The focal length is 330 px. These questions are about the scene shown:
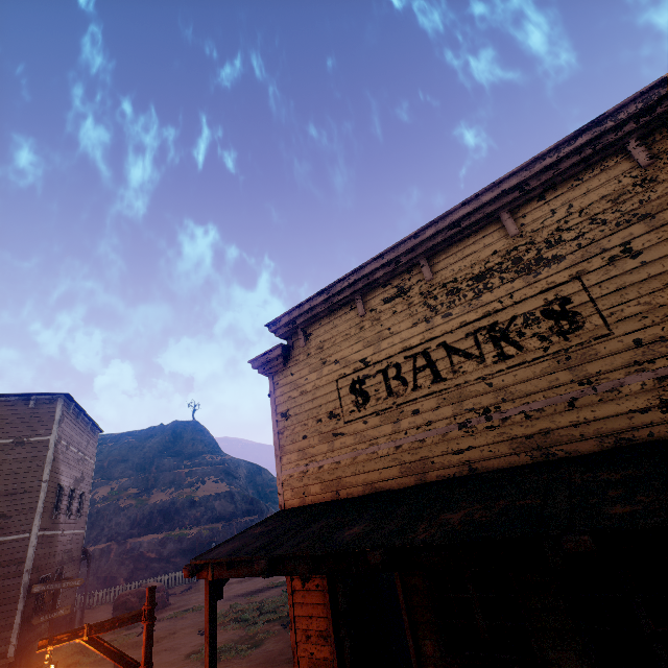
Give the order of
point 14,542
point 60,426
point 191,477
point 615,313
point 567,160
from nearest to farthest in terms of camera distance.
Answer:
point 615,313, point 567,160, point 14,542, point 60,426, point 191,477

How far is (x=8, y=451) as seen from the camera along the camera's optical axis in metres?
15.1

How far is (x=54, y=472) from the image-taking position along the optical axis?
52.4 ft

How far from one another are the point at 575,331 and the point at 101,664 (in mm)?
19556

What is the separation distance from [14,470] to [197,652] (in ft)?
36.5

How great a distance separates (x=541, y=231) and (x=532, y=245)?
282mm

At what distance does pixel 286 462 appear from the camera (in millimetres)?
8086

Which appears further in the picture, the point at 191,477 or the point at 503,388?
the point at 191,477

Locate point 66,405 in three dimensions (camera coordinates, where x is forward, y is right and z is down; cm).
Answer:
(1725, -1383, 369)

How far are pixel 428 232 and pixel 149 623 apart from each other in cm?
903

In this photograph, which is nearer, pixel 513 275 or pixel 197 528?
pixel 513 275

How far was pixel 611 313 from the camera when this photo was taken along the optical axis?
4859mm

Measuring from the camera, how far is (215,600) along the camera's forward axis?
19.7 feet

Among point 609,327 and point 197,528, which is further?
point 197,528

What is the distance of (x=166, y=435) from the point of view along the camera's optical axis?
5716cm

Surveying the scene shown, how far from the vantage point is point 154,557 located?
28.5 metres

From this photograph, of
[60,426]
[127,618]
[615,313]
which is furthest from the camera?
[60,426]

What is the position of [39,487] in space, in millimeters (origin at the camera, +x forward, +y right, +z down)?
(14875, -13132, 6856)

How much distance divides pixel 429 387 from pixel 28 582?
18.3 m

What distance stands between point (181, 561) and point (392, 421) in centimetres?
3170

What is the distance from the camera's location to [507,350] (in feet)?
18.4

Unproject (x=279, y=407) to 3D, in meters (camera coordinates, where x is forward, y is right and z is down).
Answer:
(8.73, -1.43, 1.92)

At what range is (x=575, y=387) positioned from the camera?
16.1 ft
